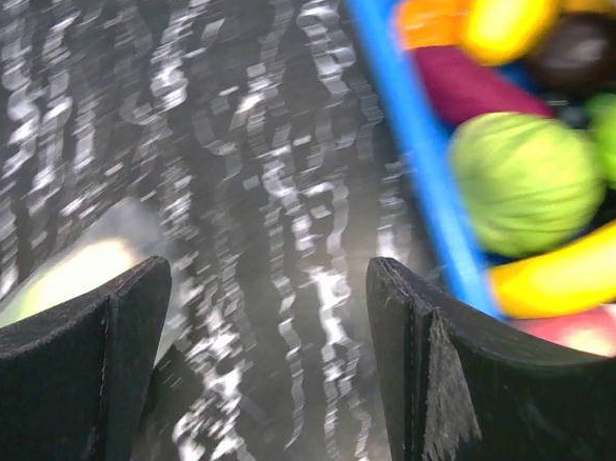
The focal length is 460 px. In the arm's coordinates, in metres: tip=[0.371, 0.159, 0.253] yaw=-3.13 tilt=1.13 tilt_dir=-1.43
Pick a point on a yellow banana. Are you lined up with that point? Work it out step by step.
Yellow banana: at (615, 251)
Going straight down, the gripper lands at: (351, 299)
Error right in the picture ~ 0.157 m
Error up in the picture ~ 0.018 m
Picture right, in the arm's axes = (cos(yaw), sin(yaw)) = (cos(-3.13), sin(-3.13)) = (-1.000, -0.012)
Picture up, in the arm's axes = (-sin(yaw), cos(yaw)) = (0.012, -1.000)
Move = error right * picture right + error up * picture up = 0.157 * (-1.000, -0.012) + 0.018 * (0.012, -1.000) = (-0.157, -0.020) m
New position = tip + move = (0.371, 0.159) + (-0.157, -0.020) = (0.214, 0.139) m
Distance to move = sqrt((-0.157)**2 + (-0.020)**2) = 0.158 m
Lined up (within 0.02 m)? 0.158 >= 0.02, so no
